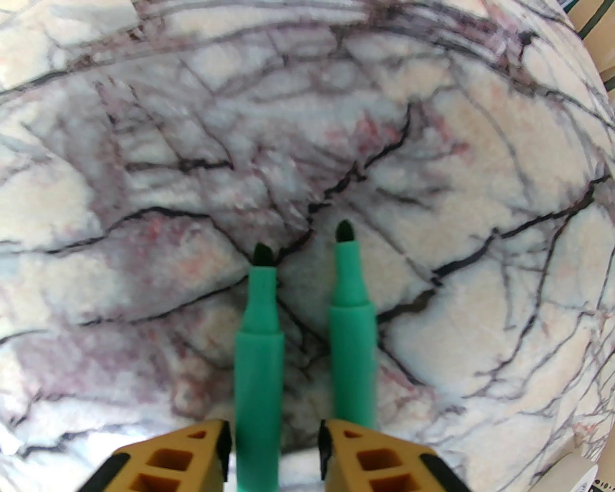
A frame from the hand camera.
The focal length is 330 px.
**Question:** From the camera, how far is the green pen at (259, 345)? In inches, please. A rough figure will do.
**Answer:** Estimated at 4 inches.

